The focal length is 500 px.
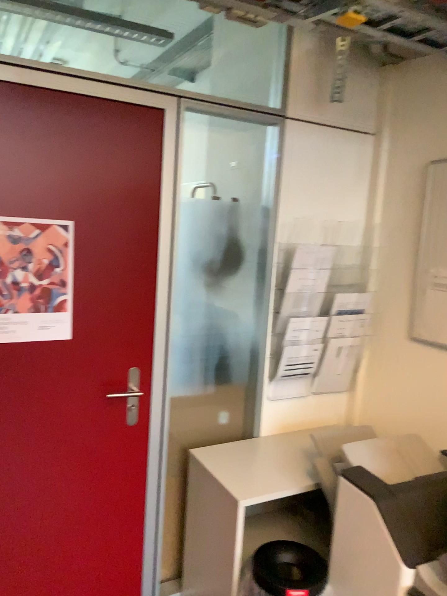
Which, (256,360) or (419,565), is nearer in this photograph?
(419,565)

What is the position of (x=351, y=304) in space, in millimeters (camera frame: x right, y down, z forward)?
(607, 64, 2332)

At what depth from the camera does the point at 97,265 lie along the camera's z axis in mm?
1796

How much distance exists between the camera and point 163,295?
6.42ft

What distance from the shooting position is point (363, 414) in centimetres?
237

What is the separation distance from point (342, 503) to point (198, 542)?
700 millimetres

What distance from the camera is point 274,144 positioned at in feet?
6.99

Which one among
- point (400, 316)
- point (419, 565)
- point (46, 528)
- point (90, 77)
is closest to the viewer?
point (419, 565)

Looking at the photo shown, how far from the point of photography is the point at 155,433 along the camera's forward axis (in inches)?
79.3

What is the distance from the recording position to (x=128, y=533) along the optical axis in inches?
79.1

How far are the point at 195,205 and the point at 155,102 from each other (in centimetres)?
48

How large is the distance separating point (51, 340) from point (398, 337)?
1.45 meters

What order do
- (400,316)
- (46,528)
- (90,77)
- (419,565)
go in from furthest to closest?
(400,316) > (46,528) > (90,77) > (419,565)

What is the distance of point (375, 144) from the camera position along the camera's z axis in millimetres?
2305

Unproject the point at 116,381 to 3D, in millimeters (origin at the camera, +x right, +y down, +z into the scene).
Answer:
(-406, 346, 1894)

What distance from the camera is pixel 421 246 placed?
2047 millimetres

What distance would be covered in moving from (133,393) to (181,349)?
1.07 ft

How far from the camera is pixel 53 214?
5.55 feet

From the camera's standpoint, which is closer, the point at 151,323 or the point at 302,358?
the point at 151,323

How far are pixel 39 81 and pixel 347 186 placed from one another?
138 cm

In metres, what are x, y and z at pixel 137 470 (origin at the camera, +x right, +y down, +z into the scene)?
(-0.34, 0.72, 1.99)

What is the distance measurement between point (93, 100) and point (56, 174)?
0.95 ft
